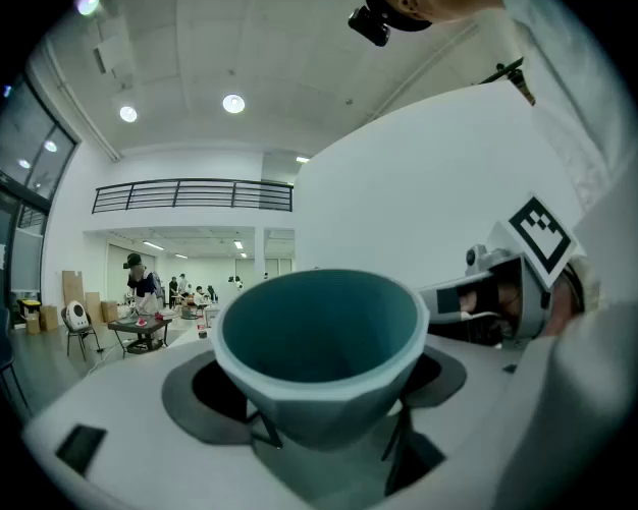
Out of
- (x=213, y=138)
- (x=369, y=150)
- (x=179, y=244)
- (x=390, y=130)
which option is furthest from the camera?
(x=179, y=244)

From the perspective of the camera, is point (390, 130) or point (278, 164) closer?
point (390, 130)

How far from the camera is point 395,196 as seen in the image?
1157 millimetres

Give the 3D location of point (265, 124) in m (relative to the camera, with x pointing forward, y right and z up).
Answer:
(3.573, -1.545, 3.787)

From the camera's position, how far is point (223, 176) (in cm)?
338.2

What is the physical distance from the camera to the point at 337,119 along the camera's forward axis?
3.849 meters

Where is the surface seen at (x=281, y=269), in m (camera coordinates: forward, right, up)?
(6.920, -1.698, -0.653)

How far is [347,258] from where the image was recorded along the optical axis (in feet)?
5.786

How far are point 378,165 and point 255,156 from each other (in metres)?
4.054

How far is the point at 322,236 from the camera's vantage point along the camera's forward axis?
229.8 centimetres

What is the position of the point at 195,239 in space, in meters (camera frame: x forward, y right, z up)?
(3.939, -3.740, 0.472)

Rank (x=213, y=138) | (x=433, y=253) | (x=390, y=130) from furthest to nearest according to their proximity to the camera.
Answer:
(x=213, y=138), (x=390, y=130), (x=433, y=253)

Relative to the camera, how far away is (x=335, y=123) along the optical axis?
3994 mm

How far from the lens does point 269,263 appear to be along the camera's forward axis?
22.984ft

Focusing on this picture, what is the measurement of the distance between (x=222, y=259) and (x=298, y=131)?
18.340 ft

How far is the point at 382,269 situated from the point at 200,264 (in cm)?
696.9

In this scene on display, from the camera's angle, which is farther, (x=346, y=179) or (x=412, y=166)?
(x=346, y=179)

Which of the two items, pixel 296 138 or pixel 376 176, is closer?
pixel 376 176

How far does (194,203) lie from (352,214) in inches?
146.31

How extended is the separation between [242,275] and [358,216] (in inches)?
239.70

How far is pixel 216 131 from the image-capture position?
3142 mm

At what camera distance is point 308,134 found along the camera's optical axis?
4.107 meters

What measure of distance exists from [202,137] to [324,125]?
3.646 m
